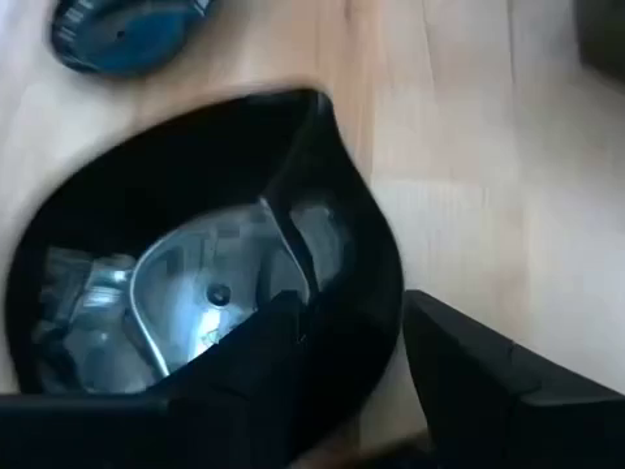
1. Going by the picture, should the roundish plate at 210,262 be shifted right or left to make it less off-centre? Answer in JSON.
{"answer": "right"}
2. Would you need to add to the roundish plate at 210,262's x-coordinate to reach the centre's x? Answer in JSON.
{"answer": "yes"}
